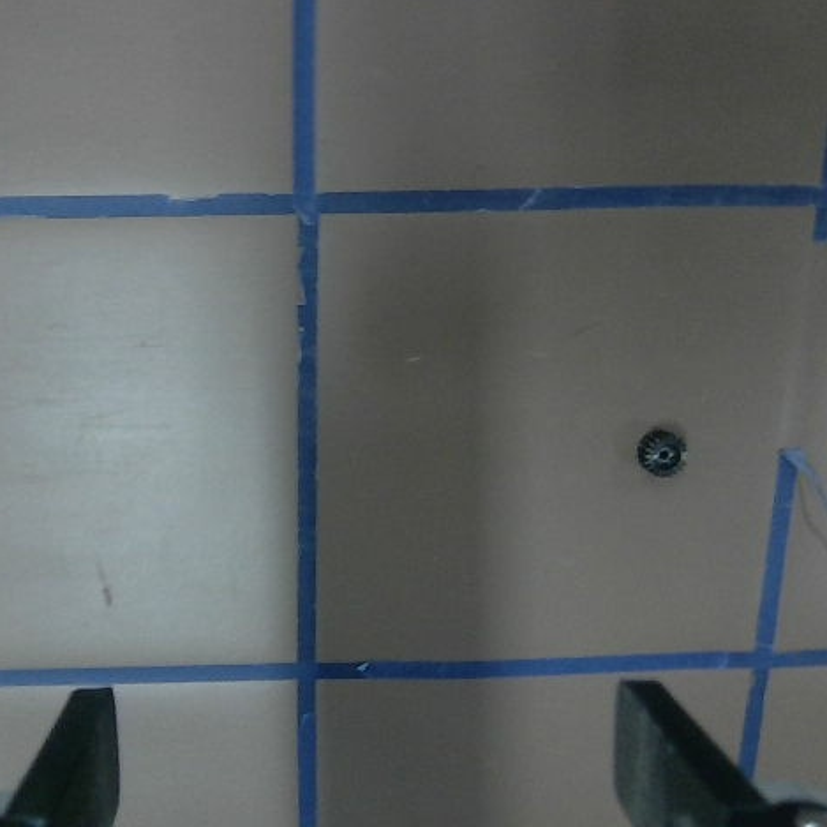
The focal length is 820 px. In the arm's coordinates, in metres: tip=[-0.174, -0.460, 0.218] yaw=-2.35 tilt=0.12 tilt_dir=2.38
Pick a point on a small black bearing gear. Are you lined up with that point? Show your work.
Small black bearing gear: pixel (663, 452)
Where the gripper would land: (322, 422)
Gap right in the image ≈ 0.161 m
Gap up in the image ≈ -0.017 m
Image right, in the arm's axes = (cos(yaw), sin(yaw)) = (cos(-2.35), sin(-2.35)) = (-0.703, -0.711)
Image up, in the arm's axes = (-sin(yaw), cos(yaw)) = (0.711, -0.703)
Move = gap right × image right + gap up × image up = 0.161 × (-0.703, -0.711) + (-0.017) × (0.711, -0.703) = (-0.125, -0.103) m
Target = tip + move = (-0.174, -0.460) + (-0.125, -0.103) = (-0.299, -0.563) m
Length of the move = √((-0.125)² + (-0.103)²) = 0.162 m
Lined up (within 0.02 m)? 0.162 ≥ 0.02, so no
